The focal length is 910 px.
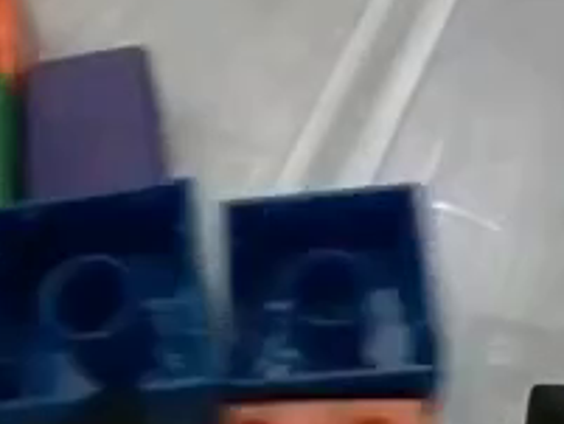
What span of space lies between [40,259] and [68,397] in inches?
0.97

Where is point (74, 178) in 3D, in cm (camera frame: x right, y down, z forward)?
(-3.7, -0.6, 15.9)

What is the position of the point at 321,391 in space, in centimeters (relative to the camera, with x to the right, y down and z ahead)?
(0.5, 2.6, 13.0)

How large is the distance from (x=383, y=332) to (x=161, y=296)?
0.034 metres

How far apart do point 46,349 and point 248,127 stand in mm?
71

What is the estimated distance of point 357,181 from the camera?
17.4cm

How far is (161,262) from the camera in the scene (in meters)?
0.135

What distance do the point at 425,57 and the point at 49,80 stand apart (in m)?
0.075

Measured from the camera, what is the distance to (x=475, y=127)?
7.06 inches

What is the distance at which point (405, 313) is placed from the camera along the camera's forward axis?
5.45 inches

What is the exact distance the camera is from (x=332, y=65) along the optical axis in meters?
0.189

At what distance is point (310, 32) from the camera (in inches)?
7.67

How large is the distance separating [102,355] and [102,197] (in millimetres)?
24

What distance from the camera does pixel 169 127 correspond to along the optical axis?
0.184 meters

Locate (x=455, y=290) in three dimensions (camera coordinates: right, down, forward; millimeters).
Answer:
(30, 14, 161)

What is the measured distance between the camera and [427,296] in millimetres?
135

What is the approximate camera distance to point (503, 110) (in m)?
0.181
